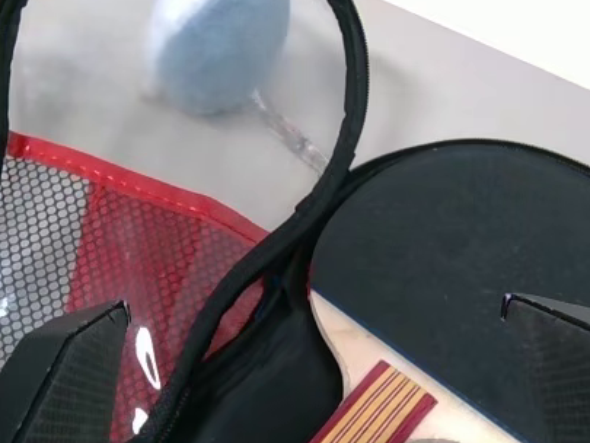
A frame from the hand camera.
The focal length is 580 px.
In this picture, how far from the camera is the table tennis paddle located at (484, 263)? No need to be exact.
Depth: 22 cm.
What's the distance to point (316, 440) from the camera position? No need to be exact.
17 cm from the camera.
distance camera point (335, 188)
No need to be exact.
Roughly 23 cm from the viewpoint.
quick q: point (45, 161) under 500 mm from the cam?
Yes.
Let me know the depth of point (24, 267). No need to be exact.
It's roughly 21 cm from the lens.
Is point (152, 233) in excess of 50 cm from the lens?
No.
